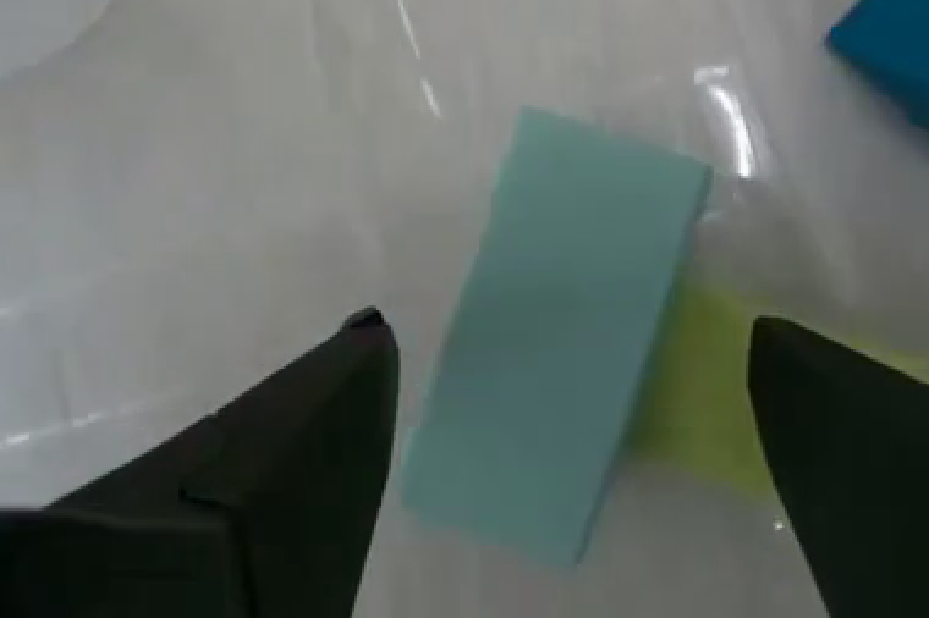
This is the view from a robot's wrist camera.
If the yellow-green block at pixel (705,396) slid sideways at a constant speed, which way, left or right, would get it out of the photo later? left
If the image is cropped to the columns between its left edge and the yellow-green block at pixel (705,396)'s center, is the light teal block at pixel (548,362)'s center inside the crop? yes
